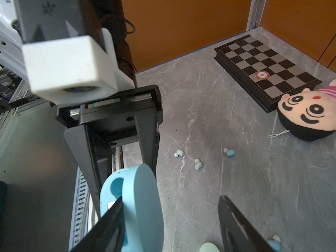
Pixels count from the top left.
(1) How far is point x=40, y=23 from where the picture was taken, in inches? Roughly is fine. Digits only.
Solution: 2
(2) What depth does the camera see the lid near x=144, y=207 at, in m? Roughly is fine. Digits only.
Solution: 0.10
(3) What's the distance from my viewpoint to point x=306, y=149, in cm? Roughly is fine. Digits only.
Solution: 33
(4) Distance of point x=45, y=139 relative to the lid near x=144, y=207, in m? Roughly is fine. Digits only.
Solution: 0.64
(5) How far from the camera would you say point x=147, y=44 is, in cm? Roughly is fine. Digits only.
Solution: 62
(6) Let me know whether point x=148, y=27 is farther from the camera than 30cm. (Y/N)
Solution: Y
